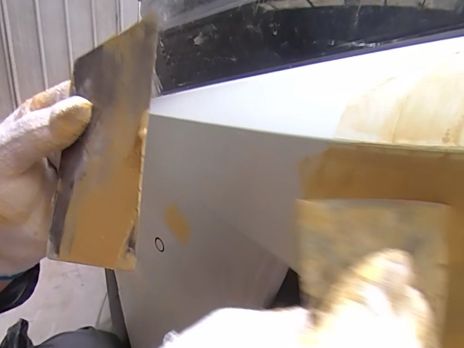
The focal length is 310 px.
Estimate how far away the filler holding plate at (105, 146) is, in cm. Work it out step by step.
Edges: (138, 21), (113, 269)
Real size ≈ 14.5 cm
Apparent size = √((138 - 113)² + (269 - 21)²) = 249 px
Depth = focal length × real size / apparent size = 310 × 14.5 / 249 = 18.1 cm
